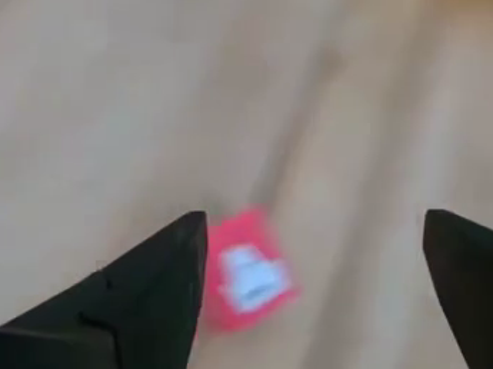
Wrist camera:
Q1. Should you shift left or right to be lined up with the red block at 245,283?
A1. left

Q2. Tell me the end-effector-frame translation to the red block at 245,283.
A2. Left by 2.0 centimeters, then down by 5.1 centimeters, then forward by 4.6 centimeters.

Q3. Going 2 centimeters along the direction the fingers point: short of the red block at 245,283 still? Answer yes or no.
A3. Yes.

